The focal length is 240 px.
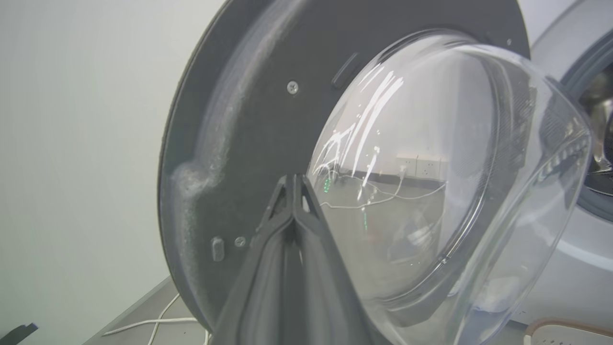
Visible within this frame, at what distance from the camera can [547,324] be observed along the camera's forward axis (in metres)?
0.434

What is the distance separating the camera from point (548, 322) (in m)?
0.435

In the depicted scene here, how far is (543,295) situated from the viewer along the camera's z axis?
1.414 feet

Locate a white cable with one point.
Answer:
(157,321)
